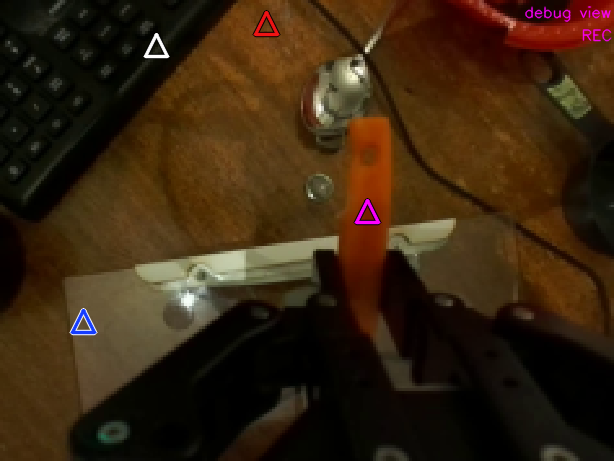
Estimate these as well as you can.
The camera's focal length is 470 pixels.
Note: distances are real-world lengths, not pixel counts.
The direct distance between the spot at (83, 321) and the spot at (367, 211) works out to 19.6 cm.
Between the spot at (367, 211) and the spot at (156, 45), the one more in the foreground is the spot at (367, 211).
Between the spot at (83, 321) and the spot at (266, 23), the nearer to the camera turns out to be the spot at (83, 321).
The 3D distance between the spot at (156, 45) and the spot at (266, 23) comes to 8.0 cm.
